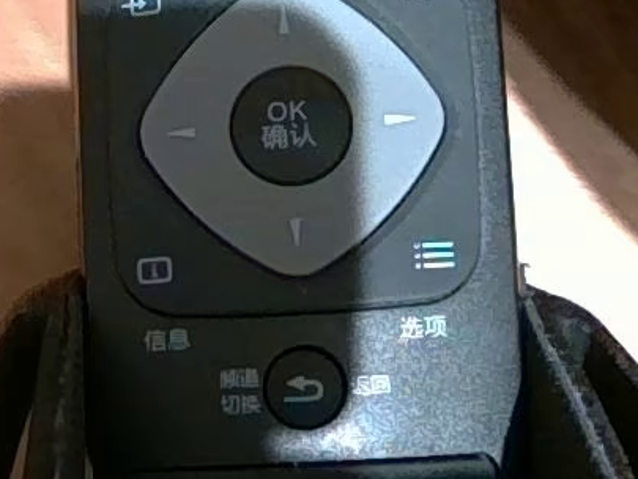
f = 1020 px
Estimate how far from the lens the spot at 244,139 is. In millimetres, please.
89 mm
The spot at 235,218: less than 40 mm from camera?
no
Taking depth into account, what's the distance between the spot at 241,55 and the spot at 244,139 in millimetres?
7 mm
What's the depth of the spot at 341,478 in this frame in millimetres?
87 mm
